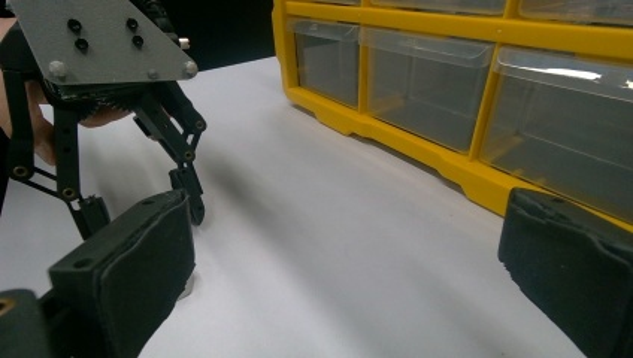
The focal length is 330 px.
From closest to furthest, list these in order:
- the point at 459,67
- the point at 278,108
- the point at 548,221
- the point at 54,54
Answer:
1. the point at 548,221
2. the point at 54,54
3. the point at 459,67
4. the point at 278,108

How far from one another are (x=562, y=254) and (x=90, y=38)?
20.5 cm

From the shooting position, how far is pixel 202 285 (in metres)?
0.19

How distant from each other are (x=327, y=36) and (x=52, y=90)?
0.23 metres

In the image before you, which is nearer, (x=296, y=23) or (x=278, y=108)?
(x=296, y=23)

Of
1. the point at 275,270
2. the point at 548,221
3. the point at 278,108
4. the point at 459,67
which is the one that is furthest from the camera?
the point at 278,108

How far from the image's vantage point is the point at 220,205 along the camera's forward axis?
0.25 metres

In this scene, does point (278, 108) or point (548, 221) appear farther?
point (278, 108)

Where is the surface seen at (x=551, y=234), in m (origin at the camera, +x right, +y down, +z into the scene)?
(0.055, 0.013, 0.076)

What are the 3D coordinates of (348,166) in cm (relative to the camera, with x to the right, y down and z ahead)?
(2.9, -1.1, 29.2)

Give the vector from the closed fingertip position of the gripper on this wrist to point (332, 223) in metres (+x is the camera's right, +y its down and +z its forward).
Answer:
(0.003, 0.025, 0.118)

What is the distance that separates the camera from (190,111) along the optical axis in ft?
0.71

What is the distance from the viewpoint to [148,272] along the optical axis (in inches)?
2.71

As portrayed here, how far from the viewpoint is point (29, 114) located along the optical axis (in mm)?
166

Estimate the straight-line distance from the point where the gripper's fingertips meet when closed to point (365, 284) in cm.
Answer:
9.1

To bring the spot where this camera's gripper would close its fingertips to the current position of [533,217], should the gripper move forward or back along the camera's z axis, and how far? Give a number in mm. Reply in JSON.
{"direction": "back", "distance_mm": 32}

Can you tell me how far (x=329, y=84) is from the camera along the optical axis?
0.36 meters

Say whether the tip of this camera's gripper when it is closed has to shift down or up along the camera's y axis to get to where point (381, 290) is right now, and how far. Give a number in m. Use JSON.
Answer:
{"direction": "down", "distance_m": 0.055}

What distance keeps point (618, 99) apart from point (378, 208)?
144 millimetres

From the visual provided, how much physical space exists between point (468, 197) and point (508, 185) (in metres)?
0.03

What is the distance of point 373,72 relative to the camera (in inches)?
11.60

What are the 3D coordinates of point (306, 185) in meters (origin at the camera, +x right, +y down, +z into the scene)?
(-0.008, 0.006, 0.270)

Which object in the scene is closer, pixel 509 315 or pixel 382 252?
pixel 509 315

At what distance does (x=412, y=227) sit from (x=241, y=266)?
11.6 cm

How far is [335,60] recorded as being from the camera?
33.3cm

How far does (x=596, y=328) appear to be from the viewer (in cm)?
6.7

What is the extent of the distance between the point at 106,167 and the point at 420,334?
30.7 centimetres
